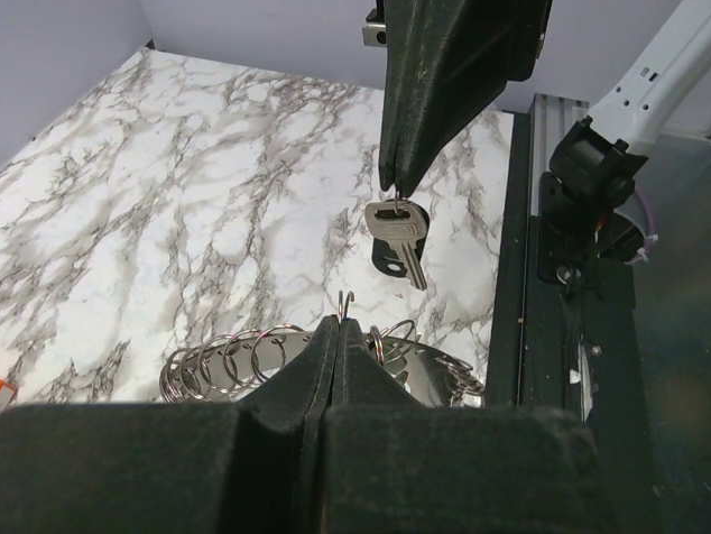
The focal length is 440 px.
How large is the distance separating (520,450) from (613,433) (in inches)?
18.90

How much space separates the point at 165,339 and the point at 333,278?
7.77 inches

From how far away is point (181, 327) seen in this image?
1.580 ft

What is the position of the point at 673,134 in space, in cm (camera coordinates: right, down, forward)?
(52.4, -21.9, 71.3)

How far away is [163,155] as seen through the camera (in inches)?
25.76

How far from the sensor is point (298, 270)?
1.744 feet

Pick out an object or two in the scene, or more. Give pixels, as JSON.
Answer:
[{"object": "stiff silver key", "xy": [398, 228]}]

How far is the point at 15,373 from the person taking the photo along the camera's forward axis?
0.445 meters

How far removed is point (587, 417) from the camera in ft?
1.405

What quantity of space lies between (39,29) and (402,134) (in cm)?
75.9

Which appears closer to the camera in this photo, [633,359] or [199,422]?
[199,422]

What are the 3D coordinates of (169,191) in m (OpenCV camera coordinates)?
(-0.257, -0.105, 0.608)

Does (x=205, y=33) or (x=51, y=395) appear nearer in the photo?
(x=51, y=395)

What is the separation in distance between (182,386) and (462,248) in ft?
1.190

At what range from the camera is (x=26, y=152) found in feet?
2.138

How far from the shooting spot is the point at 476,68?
0.552ft

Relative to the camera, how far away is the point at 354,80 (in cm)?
82.5

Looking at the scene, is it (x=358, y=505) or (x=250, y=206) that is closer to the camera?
(x=358, y=505)
